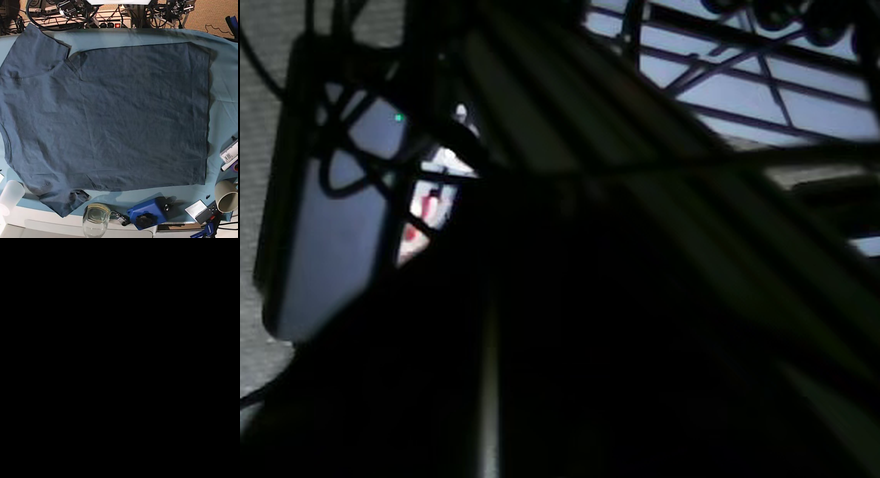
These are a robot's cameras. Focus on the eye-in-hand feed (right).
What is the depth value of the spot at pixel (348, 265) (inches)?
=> 23.8 in
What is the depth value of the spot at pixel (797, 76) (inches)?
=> 23.0 in
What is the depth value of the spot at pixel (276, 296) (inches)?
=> 24.6 in
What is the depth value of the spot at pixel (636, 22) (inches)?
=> 21.9 in
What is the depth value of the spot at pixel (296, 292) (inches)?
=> 24.3 in
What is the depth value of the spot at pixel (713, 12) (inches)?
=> 22.4 in
